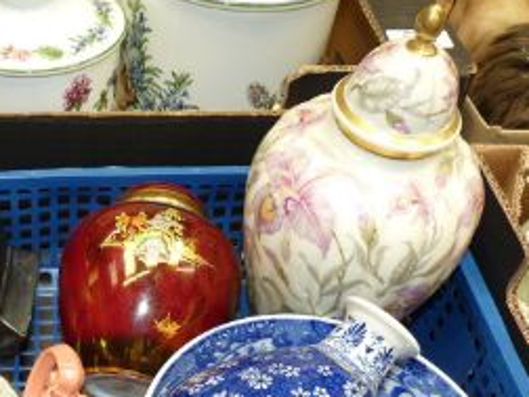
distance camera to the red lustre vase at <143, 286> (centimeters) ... 76.7
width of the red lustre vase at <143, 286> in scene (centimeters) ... 13.3
